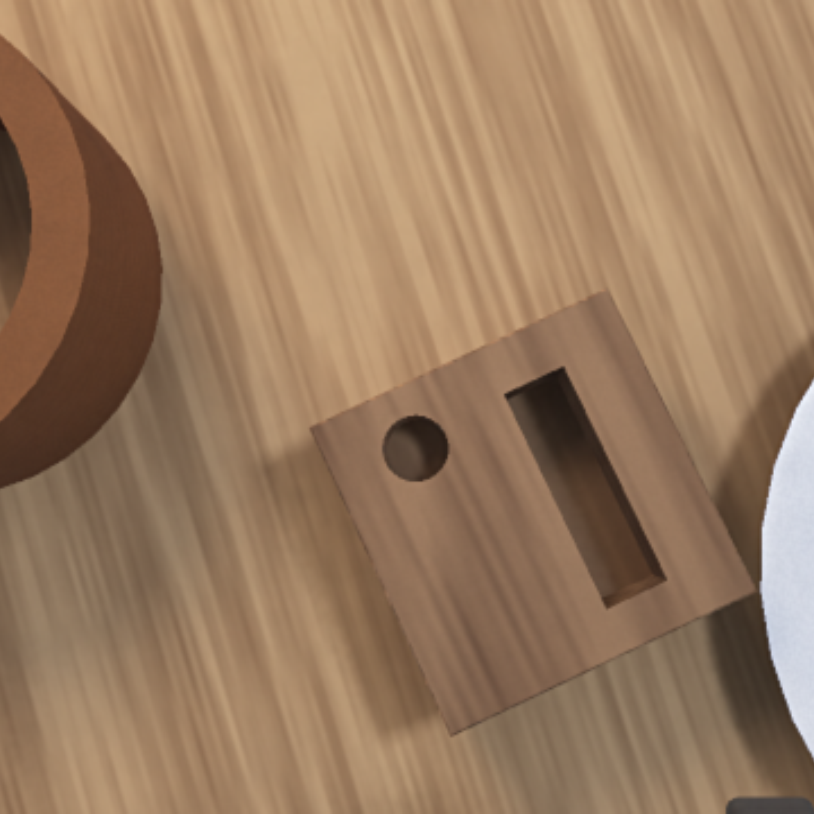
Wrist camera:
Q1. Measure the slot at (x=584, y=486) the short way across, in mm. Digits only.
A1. 13

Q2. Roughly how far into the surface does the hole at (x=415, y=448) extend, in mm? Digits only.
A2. 11

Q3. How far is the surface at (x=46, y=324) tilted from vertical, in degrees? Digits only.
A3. 90

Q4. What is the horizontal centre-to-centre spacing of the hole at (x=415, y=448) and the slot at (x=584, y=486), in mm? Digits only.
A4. 34

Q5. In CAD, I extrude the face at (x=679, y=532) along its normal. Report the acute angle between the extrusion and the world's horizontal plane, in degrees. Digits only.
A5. 90

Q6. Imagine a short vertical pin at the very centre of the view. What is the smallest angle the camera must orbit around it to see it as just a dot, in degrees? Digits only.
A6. 6

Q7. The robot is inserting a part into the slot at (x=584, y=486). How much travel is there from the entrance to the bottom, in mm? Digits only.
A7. 17

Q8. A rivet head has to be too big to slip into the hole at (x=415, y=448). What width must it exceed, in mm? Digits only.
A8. 13

